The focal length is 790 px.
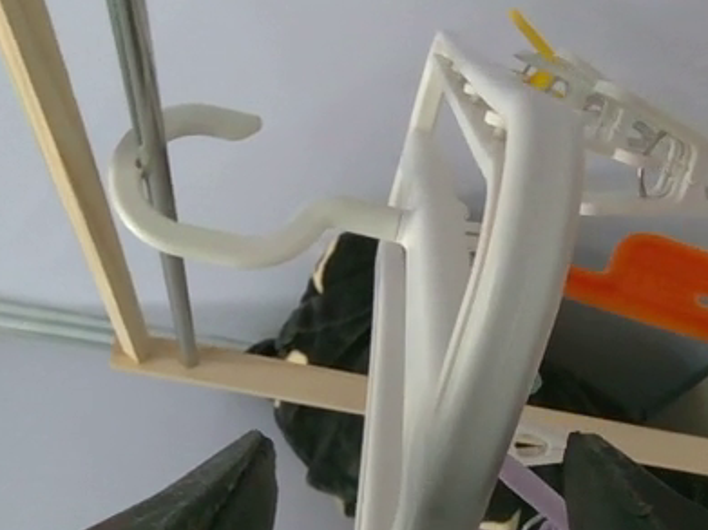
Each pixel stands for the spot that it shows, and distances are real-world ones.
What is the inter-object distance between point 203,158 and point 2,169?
0.200 m

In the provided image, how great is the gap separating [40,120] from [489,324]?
194 mm

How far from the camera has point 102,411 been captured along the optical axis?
98.9cm

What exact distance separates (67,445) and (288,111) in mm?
534

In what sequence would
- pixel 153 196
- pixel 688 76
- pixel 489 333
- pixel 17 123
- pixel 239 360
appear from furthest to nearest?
1. pixel 17 123
2. pixel 688 76
3. pixel 239 360
4. pixel 153 196
5. pixel 489 333

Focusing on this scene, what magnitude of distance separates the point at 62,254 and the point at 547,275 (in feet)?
2.796

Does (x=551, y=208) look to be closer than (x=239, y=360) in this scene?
Yes

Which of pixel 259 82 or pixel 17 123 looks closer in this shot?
pixel 259 82

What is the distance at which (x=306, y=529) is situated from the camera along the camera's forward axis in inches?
36.88

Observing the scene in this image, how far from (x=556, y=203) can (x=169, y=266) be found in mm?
266

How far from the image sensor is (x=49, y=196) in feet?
2.667

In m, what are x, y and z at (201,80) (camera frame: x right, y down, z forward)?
(-0.119, -0.145, 0.657)

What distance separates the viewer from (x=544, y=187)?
0.406 ft

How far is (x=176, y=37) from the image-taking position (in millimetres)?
622

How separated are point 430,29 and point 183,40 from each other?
0.613ft

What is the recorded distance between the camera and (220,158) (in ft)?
2.408

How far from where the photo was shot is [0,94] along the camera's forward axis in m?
0.702

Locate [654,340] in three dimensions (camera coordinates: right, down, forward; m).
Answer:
(0.363, 0.091, 0.907)

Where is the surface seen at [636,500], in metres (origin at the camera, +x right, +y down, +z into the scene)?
(0.037, 0.031, 0.098)

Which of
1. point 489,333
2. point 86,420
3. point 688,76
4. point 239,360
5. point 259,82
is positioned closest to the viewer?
point 489,333

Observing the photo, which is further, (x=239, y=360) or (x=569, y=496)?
(x=239, y=360)

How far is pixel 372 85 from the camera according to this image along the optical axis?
636 millimetres

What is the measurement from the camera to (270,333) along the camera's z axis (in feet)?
3.253
